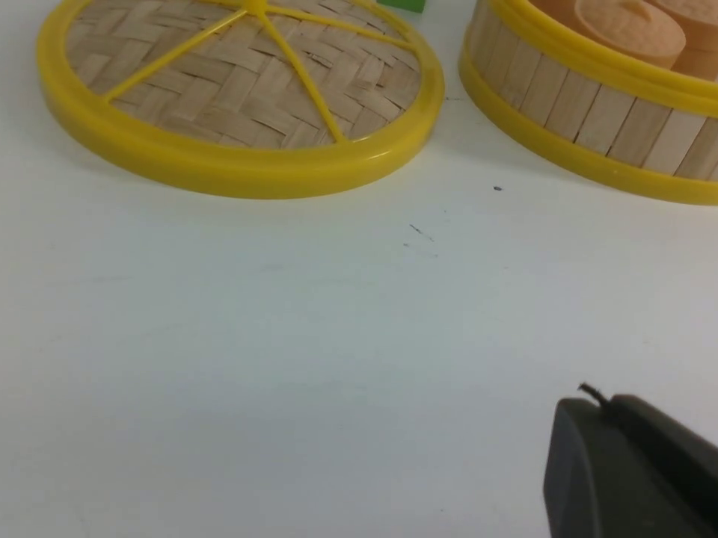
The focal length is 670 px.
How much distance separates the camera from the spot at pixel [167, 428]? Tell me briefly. 22.0 cm from the camera.
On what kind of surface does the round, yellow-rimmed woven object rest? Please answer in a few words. On a white, flat surface.
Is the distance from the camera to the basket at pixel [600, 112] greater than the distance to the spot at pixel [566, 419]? Yep
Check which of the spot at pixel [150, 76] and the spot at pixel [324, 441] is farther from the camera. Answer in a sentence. I'd go with the spot at pixel [150, 76].
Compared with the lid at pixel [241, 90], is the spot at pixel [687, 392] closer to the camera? Yep
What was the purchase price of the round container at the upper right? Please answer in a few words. The photo cannot show that.
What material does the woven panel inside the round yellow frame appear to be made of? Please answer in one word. Bamboo
